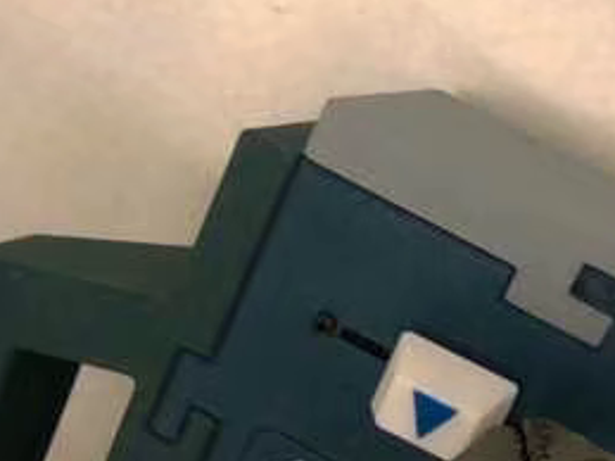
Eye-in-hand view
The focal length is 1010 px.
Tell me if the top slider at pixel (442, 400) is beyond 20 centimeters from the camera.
No.
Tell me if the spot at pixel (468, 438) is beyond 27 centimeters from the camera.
No.
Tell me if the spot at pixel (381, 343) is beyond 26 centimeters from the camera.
No.
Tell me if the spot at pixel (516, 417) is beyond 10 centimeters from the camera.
Yes.
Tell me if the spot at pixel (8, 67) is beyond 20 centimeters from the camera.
Yes.
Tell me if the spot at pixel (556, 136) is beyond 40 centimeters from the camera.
No.
